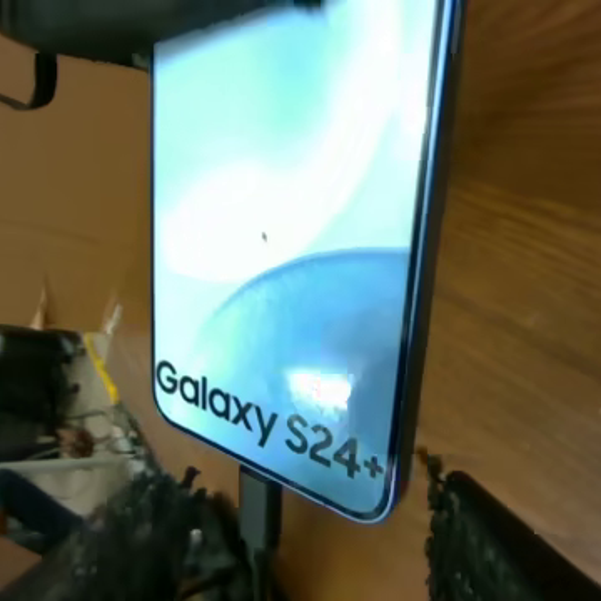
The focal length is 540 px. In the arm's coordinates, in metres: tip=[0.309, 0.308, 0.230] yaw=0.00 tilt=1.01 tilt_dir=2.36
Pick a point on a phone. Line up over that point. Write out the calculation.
Phone: at (304, 94)
Spot straight below the gripper: (380, 489)
Gap right in the image ≈ 0.004 m
Gap up in the image ≈ 0.074 m
Image right, in the arm's axes = (cos(yaw), sin(yaw)) = (cos(0.00), sin(0.00)) = (1.000, 0.000)
Image up, in the arm's axes = (-sin(yaw), cos(yaw)) = (0.000, 1.000)
Move = gap right · image right + gap up · image up = 0.004 · (1.000, 0.000) + 0.074 · (0.000, 1.000) = (0.004, 0.074) m
Goal = tip + move = (0.309, 0.308) + (0.004, 0.074) = (0.313, 0.382) m
Distance to move = √(0.004² + 0.074²) = 0.074 m
Lined up before the move (within 0.02 m)? 0.074 ≥ 0.02, so no
